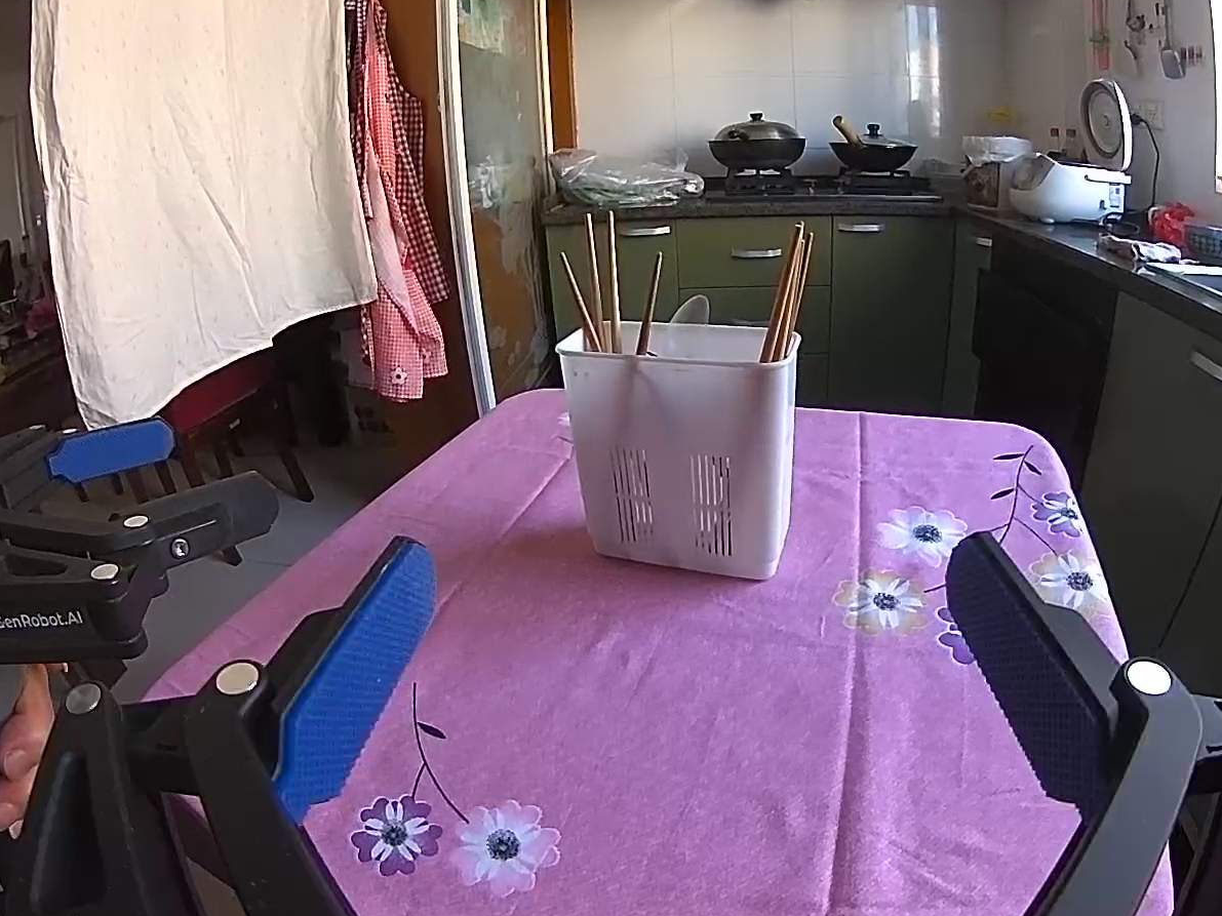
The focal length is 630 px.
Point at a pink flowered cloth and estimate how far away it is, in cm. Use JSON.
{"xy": [710, 722], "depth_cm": 29.7}
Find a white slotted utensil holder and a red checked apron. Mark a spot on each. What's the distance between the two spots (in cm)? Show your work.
White slotted utensil holder: at (684, 450), depth ≈ 38.0 cm
Red checked apron: at (392, 189), depth ≈ 121.7 cm
Gap across the image ≈ 76.3 cm
Depth gap = 121.7 - 38.0 = 83.7 cm
Total distance = sqrt(gap across the image^2 + depth gap^2) = sqrt(76.3^2 + 83.7^2) = 113.3 cm
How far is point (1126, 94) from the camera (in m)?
1.450
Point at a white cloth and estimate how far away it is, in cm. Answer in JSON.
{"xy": [197, 86], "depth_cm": 77.2}
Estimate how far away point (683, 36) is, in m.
2.134
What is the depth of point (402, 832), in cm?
22.3
